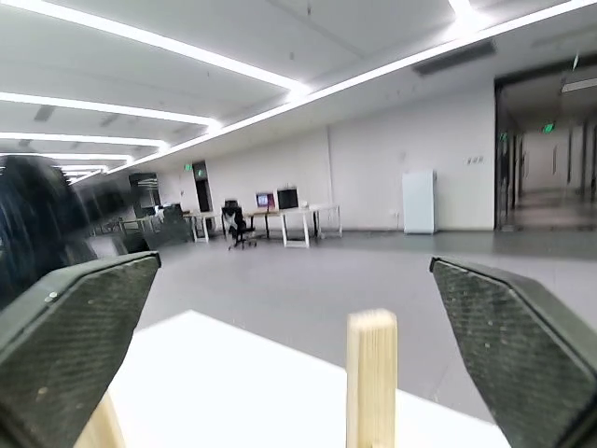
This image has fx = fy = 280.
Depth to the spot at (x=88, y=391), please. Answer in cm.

6.3cm, roughly.

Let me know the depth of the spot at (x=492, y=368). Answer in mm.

It's roughly 69mm from the lens.

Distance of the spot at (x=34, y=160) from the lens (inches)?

It's about 6.5in away.

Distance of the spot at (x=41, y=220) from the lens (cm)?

15.9cm.

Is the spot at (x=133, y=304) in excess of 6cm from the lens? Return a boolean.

true

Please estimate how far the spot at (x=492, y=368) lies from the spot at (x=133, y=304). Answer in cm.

About 9.6cm apart.

